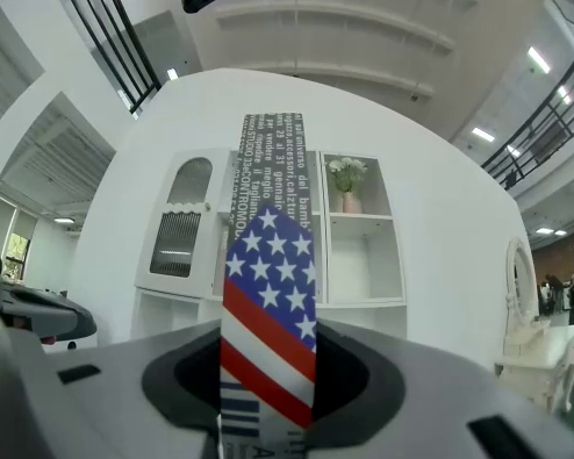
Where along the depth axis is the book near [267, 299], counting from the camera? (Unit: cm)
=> approximately 7.9 cm
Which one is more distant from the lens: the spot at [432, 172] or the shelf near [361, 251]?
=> the spot at [432, 172]
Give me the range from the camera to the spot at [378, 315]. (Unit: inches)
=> approximately 26.7 in
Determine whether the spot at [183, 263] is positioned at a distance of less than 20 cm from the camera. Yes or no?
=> no
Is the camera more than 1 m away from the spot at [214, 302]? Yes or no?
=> no
